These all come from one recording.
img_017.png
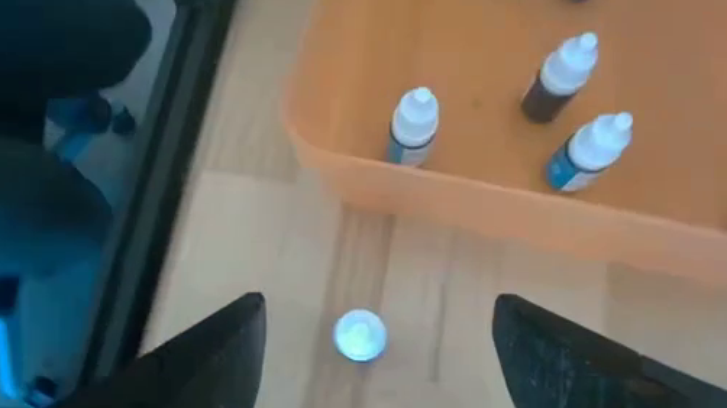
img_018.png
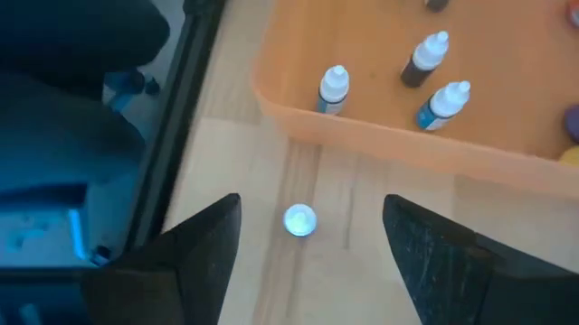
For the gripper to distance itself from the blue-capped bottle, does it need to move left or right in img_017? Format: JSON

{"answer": "left"}

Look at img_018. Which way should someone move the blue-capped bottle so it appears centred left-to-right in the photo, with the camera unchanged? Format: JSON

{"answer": "left"}

